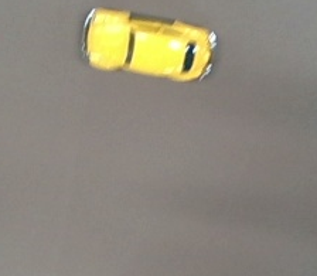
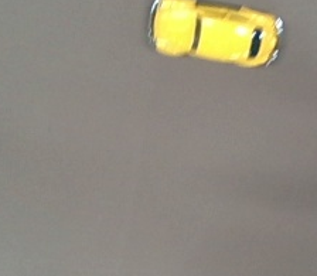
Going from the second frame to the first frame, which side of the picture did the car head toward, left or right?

left

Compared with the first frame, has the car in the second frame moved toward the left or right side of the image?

right

